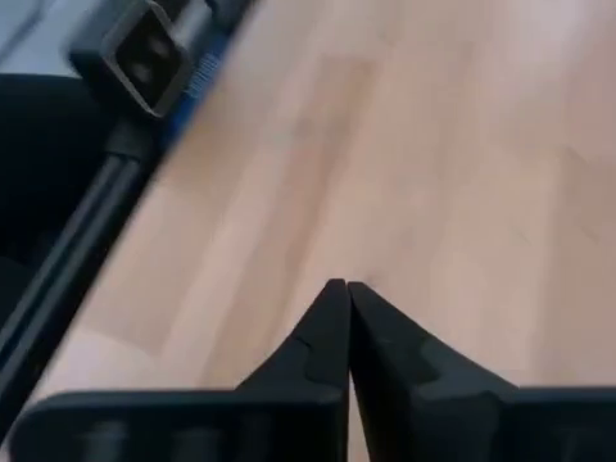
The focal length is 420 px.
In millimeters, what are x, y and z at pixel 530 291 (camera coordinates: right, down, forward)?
(85, 23, 157)

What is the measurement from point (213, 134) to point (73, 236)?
0.09 m

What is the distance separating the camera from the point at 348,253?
17.8cm

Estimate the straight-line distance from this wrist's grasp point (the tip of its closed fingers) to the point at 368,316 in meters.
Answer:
0.02

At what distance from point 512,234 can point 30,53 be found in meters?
2.07

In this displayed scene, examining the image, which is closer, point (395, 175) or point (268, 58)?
point (395, 175)

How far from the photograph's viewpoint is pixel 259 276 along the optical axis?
0.591ft

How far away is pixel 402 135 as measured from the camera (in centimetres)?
20.0

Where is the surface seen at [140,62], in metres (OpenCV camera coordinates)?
(-0.081, -0.082, 0.201)

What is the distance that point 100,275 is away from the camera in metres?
0.20

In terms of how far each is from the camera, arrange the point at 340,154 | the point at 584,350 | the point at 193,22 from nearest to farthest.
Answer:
the point at 584,350
the point at 340,154
the point at 193,22

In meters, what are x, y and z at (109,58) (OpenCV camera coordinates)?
(-0.090, -0.078, 0.187)

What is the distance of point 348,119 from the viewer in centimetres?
21.0

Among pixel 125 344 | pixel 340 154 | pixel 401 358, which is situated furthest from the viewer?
pixel 340 154

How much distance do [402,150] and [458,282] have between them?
0.07 meters

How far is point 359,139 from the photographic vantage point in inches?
8.00

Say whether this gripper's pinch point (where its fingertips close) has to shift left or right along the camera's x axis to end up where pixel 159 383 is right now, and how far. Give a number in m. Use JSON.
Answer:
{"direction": "left", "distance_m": 0.071}

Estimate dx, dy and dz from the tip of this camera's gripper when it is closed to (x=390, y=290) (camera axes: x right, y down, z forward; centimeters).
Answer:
(2.2, 0.6, 5.8)

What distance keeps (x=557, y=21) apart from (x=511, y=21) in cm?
2.3

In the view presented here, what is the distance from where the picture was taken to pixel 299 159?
0.669 ft

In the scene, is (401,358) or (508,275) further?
(508,275)

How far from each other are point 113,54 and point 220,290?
0.12 m

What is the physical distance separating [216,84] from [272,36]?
4.6cm

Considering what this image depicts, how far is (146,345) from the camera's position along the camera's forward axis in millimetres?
175

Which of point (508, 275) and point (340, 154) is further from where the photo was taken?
point (340, 154)

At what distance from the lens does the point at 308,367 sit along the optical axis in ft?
0.20

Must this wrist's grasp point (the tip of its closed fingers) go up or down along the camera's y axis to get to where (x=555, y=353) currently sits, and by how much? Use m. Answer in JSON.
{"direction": "down", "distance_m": 0.026}
